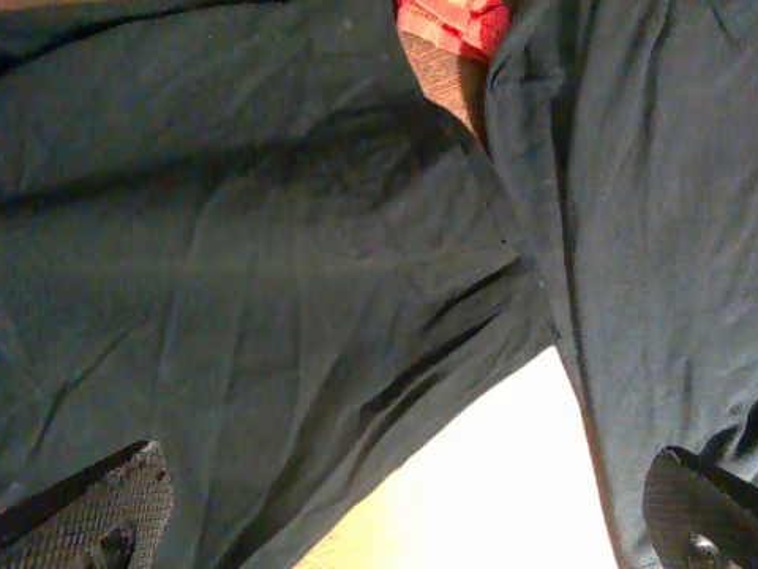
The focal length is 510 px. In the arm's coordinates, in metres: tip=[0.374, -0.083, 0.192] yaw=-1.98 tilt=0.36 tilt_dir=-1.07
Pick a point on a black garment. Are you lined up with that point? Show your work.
Black garment: at (660, 113)
Spot straight below the gripper: (326, 294)
Error right in the image ≈ 0.194 m
Error up in the image ≈ 0.104 m
Image right, in the arm's axes = (cos(yaw), sin(yaw)) = (cos(-1.98), sin(-1.98)) = (-0.398, -0.917)
Image up, in the arm's axes = (-sin(yaw), cos(yaw)) = (0.917, -0.398)
Move = error right × image right + error up × image up = 0.194 × (-0.398, -0.917) + 0.104 × (0.917, -0.398) = (0.018, -0.219) m
Goal = tip + move = (0.374, -0.083) + (0.018, -0.219) = (0.392, -0.302) m
Length of the move = √(0.018² + (-0.219)²) = 0.220 m
Lined up (within 0.02 m)? 0.220 ≥ 0.02, so no
